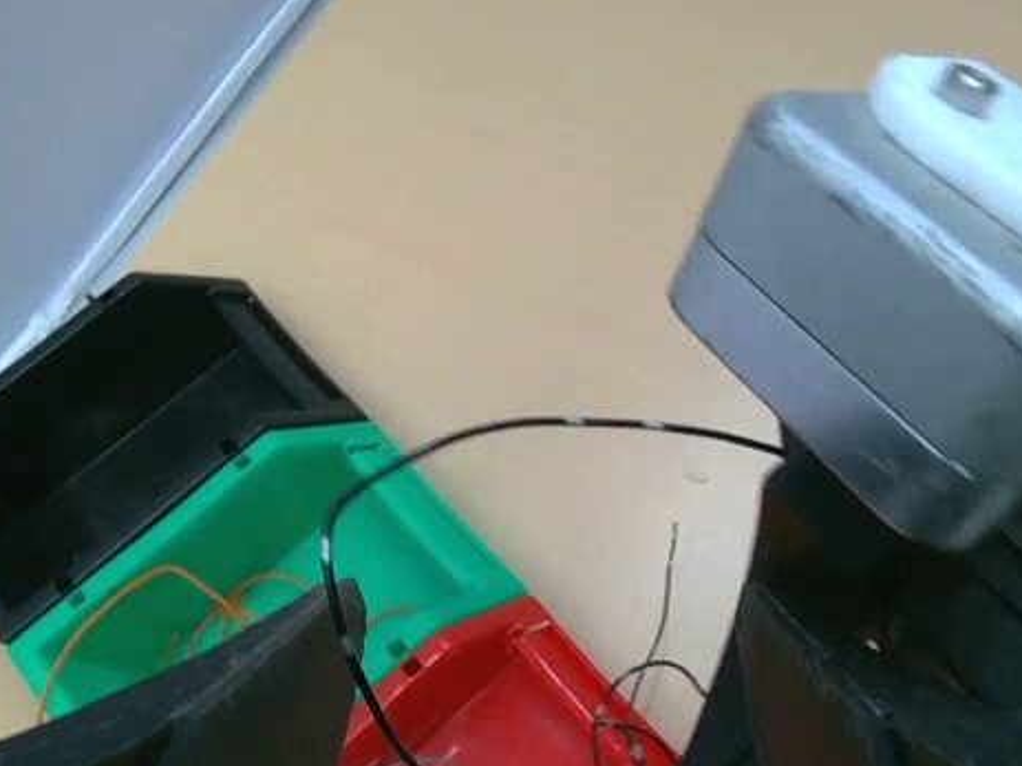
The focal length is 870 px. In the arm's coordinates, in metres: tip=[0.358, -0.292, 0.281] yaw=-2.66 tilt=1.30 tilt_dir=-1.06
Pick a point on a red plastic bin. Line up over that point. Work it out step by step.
Red plastic bin: pixel (499, 694)
Where the gripper would land: (638, 764)
Gap right in the image ≈ -0.063 m
Gap up in the image ≈ 0.032 m
Image right, in the arm's axes = (cos(yaw), sin(yaw)) = (cos(-2.66), sin(-2.66)) = (-0.886, -0.463)
Image up, in the arm's axes = (-sin(yaw), cos(yaw)) = (0.463, -0.886)
Move = gap right · image right + gap up · image up = -0.063 · (-0.886, -0.463) + 0.032 · (0.463, -0.886) = (0.071, 0.001) m
Goal = tip + move = (0.358, -0.292) + (0.071, 0.001) = (0.429, -0.291) m
Distance to move = √(0.071² + 0.001²) = 0.071 m
Lined up before moving (within 0.02 m)? 0.071 ≥ 0.02, so no
